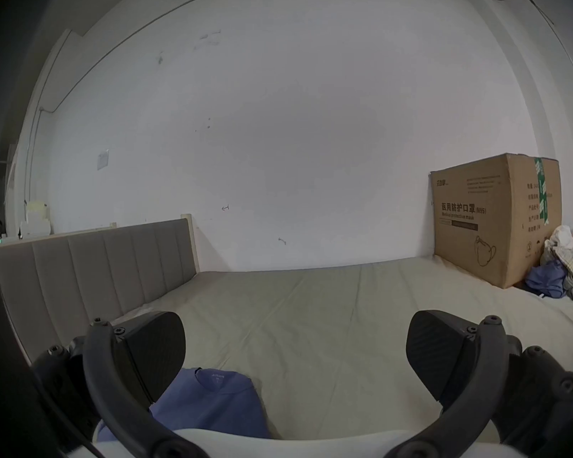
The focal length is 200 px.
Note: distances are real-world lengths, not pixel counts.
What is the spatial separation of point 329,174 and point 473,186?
2.452 ft

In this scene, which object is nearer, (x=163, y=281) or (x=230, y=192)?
(x=163, y=281)

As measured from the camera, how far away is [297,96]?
104.2cm

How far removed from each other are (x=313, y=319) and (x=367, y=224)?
68.4 centimetres

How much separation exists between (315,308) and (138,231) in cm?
83.1

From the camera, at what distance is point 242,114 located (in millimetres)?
1110

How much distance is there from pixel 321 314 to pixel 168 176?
1.299m

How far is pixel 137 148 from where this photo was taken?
1.265 metres

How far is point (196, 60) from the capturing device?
43.45 inches

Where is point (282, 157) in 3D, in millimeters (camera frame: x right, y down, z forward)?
(-27, -409, 1109)

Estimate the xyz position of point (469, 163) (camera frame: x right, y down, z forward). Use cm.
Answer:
(79.6, -27.0, 60.7)

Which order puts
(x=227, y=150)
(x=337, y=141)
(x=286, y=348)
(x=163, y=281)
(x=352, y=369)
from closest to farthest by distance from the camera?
(x=352, y=369), (x=286, y=348), (x=163, y=281), (x=337, y=141), (x=227, y=150)

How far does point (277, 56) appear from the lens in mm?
1018

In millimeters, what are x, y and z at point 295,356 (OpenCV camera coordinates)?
(19, 317, 443)

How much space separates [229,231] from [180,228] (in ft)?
0.990

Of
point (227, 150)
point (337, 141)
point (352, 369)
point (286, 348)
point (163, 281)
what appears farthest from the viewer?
point (227, 150)

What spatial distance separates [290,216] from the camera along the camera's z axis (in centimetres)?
114.6

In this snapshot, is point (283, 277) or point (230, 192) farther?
point (230, 192)

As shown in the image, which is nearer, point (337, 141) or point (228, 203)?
point (337, 141)

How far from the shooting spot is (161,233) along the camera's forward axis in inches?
36.90

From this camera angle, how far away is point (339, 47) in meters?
0.942

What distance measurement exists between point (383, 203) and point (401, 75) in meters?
0.882

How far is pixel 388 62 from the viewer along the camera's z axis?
0.902m
